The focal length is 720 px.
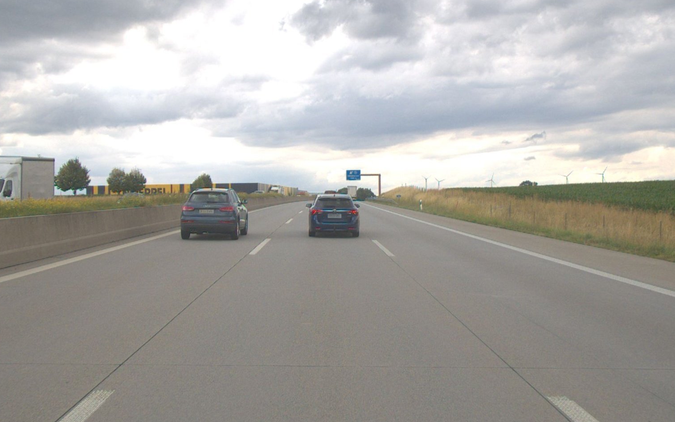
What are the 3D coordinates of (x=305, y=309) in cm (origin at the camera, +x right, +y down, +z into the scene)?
(-42, 122, 947)

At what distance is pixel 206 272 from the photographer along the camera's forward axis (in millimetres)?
13625

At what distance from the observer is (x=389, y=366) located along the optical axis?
252 inches

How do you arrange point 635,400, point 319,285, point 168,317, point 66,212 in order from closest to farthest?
point 635,400 → point 168,317 → point 319,285 → point 66,212

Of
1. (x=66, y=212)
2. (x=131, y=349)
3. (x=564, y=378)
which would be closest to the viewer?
(x=564, y=378)

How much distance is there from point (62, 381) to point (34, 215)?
1185 centimetres

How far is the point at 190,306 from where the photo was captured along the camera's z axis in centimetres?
960

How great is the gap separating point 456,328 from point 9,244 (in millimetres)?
9919

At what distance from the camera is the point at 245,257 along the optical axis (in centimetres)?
1681

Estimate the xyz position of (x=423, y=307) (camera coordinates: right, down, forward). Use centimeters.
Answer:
(115, 123, 968)

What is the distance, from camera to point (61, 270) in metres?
13.8

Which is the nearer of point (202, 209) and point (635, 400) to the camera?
point (635, 400)

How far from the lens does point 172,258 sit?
16348mm

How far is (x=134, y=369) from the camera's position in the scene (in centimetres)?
625

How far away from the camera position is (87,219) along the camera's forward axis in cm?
1934

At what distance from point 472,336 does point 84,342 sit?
159 inches

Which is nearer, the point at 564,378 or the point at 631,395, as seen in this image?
the point at 631,395

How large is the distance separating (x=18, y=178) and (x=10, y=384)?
3432cm

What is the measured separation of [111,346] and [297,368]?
1.99 metres

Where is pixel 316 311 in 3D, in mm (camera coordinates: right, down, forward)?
(-268, 1224, 9228)

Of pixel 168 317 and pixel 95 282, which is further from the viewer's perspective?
pixel 95 282

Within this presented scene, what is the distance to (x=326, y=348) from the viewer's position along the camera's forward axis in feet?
23.4

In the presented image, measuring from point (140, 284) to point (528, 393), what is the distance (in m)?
7.81
